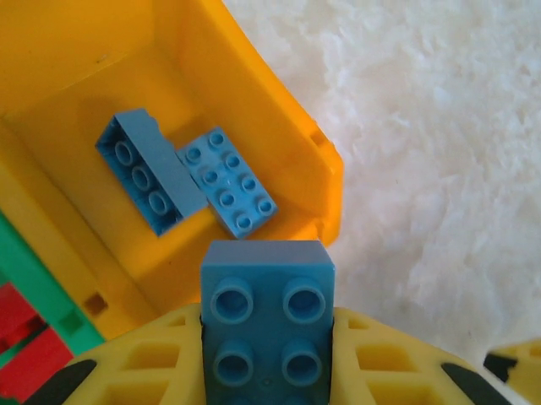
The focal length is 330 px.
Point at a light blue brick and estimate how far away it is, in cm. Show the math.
Position in the image: (266, 325)
Opposite edges: (202, 322), (333, 322)
Size in the image = 333 - 202 = 131 px
True size ≈ 3.1 cm
Depth = focal length · true size / size in the image = 330 · 3.1 / 131 = 7.8 cm
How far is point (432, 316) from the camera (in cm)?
25.1
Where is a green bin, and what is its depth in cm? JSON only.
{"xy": [25, 278], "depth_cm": 11.2}
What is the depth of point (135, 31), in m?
0.19
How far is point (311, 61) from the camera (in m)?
0.25
